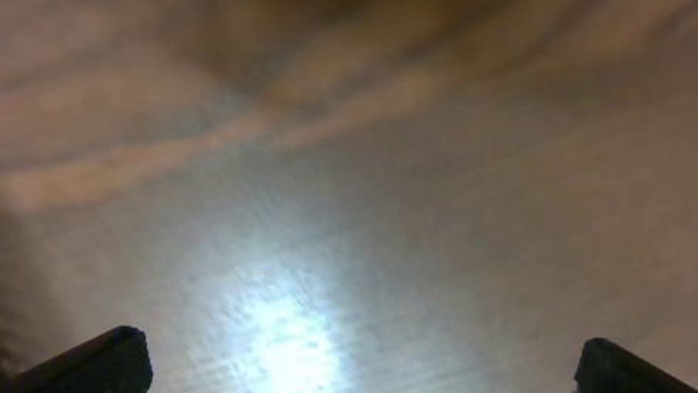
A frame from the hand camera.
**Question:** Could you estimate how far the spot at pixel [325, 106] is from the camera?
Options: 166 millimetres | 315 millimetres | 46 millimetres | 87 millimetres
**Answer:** 166 millimetres

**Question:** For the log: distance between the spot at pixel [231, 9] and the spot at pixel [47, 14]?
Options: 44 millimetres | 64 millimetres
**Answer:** 64 millimetres

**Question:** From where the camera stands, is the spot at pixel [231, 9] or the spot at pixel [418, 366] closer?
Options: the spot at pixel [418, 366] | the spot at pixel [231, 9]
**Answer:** the spot at pixel [231, 9]

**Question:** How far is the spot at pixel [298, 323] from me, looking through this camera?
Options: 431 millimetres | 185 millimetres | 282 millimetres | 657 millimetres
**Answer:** 185 millimetres

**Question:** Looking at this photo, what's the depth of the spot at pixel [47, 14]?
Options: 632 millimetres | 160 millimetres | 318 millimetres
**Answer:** 160 millimetres

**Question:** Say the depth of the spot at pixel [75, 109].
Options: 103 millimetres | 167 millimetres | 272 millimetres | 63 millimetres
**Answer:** 167 millimetres

